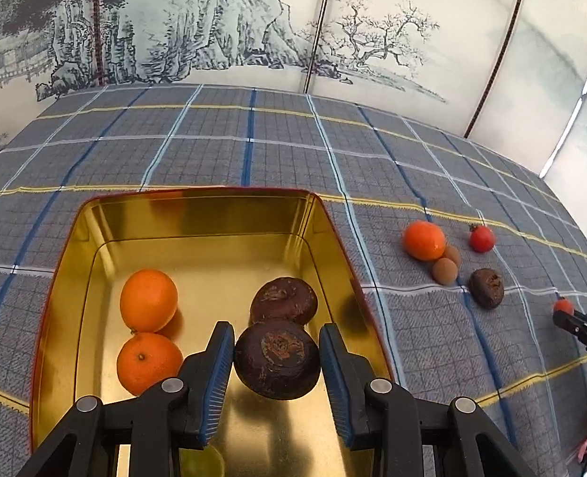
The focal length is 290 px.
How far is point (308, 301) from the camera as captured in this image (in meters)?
0.172

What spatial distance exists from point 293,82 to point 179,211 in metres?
0.553

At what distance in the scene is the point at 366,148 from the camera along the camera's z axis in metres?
0.400

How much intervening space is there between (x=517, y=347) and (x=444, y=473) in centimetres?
24.7

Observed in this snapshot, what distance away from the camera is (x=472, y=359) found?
19.4 centimetres

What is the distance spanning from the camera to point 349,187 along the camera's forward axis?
0.320 meters

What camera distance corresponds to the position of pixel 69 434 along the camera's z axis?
4.2 centimetres

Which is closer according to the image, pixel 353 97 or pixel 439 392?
pixel 439 392

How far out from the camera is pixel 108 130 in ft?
1.076

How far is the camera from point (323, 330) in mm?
111

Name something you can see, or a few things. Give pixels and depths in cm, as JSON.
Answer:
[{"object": "gold tin tray", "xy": [199, 218], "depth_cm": 21.2}, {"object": "green fruit", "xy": [203, 473], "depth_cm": 9.4}, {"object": "dark purple passion fruit", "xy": [276, 359], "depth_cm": 10.3}]

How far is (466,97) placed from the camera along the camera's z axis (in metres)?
0.637

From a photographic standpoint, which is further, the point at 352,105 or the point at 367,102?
the point at 367,102

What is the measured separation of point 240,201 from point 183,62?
0.528 metres

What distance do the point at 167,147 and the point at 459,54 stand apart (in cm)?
72.7

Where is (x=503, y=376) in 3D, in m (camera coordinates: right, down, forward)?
(0.188, 0.116, 0.185)

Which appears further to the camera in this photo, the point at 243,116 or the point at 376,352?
the point at 243,116

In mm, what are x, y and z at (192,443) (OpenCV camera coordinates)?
(-25, 53, 58)
